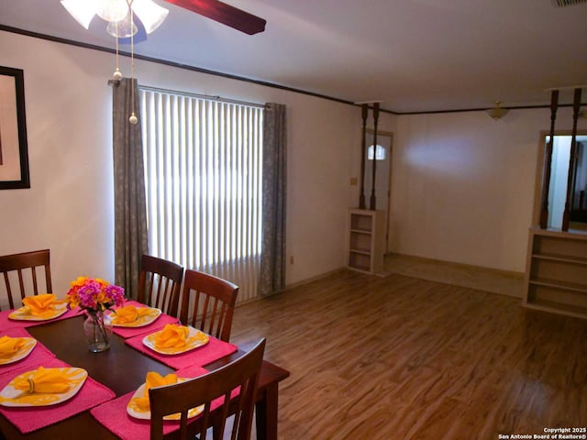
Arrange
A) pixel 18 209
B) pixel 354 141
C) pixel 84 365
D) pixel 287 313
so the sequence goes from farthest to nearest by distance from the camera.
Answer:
pixel 354 141
pixel 287 313
pixel 18 209
pixel 84 365

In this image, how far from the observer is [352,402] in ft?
8.66

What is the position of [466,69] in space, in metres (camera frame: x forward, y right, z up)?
(3.53, 1.50, 1.31)

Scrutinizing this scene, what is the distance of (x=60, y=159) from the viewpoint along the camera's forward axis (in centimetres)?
291

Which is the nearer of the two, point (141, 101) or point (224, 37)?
point (224, 37)

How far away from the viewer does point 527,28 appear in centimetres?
246

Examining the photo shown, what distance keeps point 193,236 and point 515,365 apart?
292 cm

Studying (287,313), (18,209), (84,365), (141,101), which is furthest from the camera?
(287,313)

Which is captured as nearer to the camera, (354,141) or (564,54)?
(564,54)

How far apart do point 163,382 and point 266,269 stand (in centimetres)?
316

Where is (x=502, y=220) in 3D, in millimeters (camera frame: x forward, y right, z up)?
(5816, 2973, -7)

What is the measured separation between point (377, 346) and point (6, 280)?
2714 mm

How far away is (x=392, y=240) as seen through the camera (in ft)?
22.9

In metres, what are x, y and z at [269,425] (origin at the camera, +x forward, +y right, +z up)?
(1.55, -0.09, -0.78)

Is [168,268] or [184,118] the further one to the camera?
[184,118]

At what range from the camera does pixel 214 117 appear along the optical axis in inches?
153

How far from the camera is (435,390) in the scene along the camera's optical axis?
281 cm

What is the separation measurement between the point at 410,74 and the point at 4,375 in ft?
12.2

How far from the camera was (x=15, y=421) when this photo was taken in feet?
4.01

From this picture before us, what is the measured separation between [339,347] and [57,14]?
3076mm

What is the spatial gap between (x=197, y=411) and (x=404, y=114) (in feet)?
20.3

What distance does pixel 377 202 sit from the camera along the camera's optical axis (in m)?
6.61

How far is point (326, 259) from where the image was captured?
559cm
